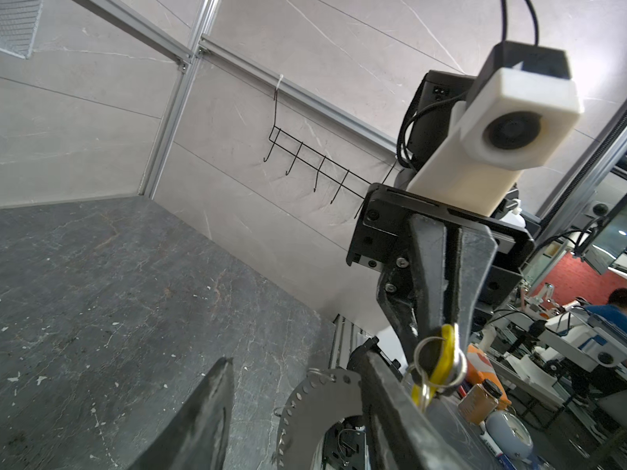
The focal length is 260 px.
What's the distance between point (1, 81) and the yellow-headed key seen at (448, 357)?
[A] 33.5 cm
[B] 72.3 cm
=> [B] 72.3 cm
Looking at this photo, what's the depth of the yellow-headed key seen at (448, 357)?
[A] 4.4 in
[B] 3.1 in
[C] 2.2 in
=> [A] 4.4 in
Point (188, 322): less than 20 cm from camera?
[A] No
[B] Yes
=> [A] No
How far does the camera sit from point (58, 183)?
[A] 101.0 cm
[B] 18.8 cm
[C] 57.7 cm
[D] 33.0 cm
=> [C] 57.7 cm
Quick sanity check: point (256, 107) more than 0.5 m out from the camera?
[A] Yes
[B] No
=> [A] Yes
